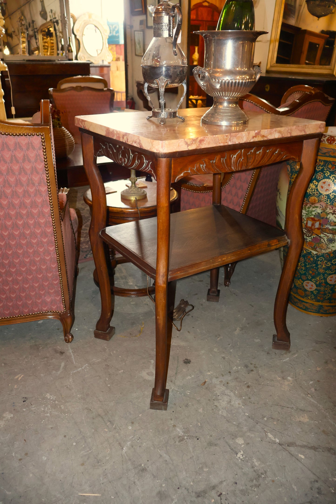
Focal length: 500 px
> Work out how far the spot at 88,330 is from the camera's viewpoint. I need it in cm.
Its depth is about 190.0 cm.
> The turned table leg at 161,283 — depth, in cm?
The camera is 141.5 cm from the turned table leg at 161,283.
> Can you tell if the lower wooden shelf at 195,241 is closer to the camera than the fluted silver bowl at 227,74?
no
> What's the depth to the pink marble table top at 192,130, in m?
I'd say 1.386 m.
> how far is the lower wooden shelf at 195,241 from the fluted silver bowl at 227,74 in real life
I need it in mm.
approx 530 mm
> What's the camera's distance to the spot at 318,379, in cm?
Roughly 167.0 cm from the viewpoint.
